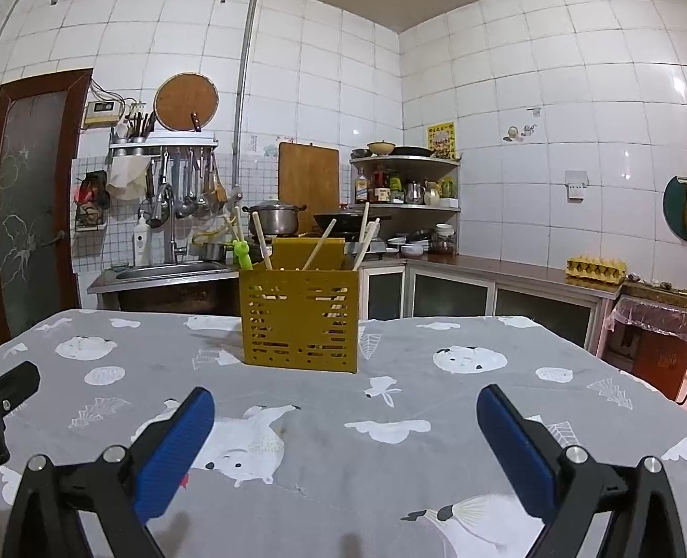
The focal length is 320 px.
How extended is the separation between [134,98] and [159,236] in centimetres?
81.0

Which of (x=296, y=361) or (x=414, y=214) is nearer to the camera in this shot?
(x=296, y=361)

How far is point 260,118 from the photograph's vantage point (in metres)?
1.72

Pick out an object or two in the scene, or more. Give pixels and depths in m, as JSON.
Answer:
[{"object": "egg carton", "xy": [594, 267], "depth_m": 1.136}, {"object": "grey cloth", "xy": [394, 472], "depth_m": 0.215}, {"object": "corner shelf", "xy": [405, 180], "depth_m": 2.187}, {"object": "green frog-topped utensil", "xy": [242, 254], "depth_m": 0.383}]

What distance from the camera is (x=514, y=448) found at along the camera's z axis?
0.234 ft

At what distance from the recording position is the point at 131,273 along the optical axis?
117.1 cm

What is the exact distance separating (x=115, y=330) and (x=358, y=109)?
7.167 feet

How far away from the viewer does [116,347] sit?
41.2 cm

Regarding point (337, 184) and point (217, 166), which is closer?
point (217, 166)

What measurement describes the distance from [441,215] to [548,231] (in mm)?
803

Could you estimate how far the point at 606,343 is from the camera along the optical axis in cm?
105.9

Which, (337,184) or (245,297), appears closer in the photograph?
(245,297)

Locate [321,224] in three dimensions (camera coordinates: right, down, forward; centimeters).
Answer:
(-12.0, -30.1, 175.0)

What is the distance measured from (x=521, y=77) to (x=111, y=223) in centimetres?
253.8

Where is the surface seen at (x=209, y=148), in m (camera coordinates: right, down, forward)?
(-0.724, -0.712, 1.524)

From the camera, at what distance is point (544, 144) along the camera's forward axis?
1.50 meters

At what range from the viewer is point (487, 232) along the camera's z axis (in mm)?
1913

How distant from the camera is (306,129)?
1.91 m
